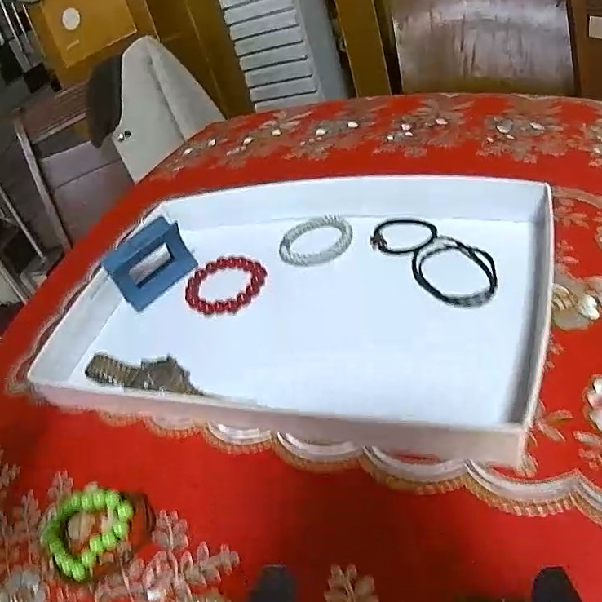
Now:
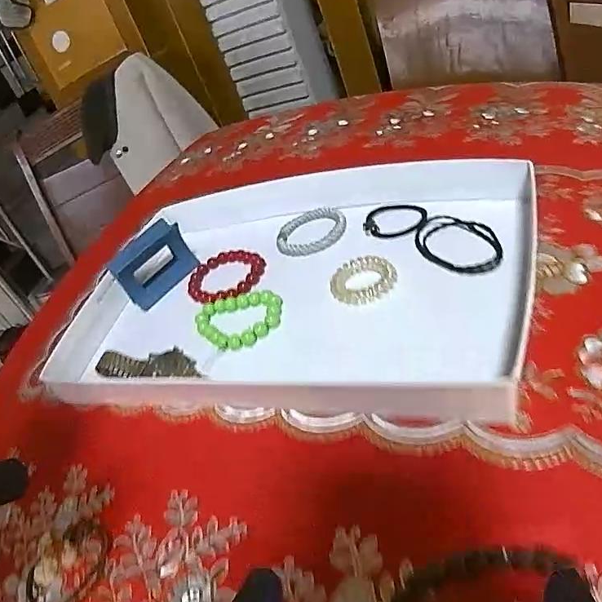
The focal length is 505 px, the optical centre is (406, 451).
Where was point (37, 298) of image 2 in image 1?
[29, 278]
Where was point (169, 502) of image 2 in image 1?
[157, 523]
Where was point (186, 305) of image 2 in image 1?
[182, 311]
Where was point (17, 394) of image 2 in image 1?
[3, 389]
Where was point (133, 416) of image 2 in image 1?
[122, 426]
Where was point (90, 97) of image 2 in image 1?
[97, 78]
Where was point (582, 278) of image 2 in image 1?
[594, 313]
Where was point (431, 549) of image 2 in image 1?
[429, 594]
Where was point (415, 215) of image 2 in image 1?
[425, 232]
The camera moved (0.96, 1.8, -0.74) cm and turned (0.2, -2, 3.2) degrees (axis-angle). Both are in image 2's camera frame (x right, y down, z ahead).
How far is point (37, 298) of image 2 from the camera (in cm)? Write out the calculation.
In image 1: (29, 278)
Lens distortion: too large to triangulate
Estimated depth ~ 180.7 cm
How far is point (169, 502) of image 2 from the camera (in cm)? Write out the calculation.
In image 1: (157, 523)
Lens distortion: too large to triangulate
Estimated depth ~ 25.6 cm
